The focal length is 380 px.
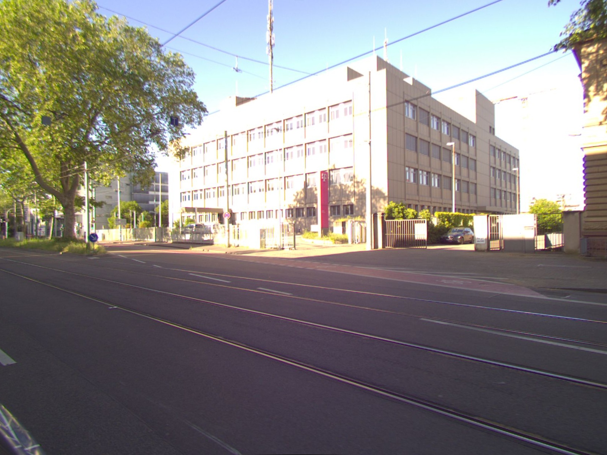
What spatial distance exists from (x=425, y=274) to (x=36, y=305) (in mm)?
10918

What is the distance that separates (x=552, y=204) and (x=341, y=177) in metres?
47.4

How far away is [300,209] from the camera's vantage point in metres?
60.5

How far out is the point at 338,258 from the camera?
20578 millimetres

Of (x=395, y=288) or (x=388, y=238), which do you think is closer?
(x=395, y=288)

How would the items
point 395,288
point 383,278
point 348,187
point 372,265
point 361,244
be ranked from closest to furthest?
point 395,288 < point 383,278 < point 372,265 < point 361,244 < point 348,187

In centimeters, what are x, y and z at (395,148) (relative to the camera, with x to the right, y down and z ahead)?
(1251, -1050, 5171)

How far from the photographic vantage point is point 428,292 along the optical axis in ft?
29.4

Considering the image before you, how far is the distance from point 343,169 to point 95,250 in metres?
36.1

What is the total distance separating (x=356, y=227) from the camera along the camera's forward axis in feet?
110

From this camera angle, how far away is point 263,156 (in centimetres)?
6575

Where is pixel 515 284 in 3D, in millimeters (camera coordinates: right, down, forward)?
(5901, 1544, 10562)

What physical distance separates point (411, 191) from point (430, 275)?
44.4 m

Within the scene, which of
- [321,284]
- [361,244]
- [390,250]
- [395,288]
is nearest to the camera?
[395,288]

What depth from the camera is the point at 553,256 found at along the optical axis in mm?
17811

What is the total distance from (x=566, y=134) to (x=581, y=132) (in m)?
0.58

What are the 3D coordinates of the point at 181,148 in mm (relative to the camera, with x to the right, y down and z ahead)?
(-13109, -8257, 40466)

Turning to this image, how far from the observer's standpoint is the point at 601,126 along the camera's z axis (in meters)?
17.7

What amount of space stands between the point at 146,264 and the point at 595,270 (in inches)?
711

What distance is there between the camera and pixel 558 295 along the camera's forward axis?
27.9 ft

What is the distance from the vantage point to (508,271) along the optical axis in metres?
13.5

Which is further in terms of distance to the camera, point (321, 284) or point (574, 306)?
point (321, 284)

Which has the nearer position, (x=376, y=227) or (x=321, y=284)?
(x=321, y=284)
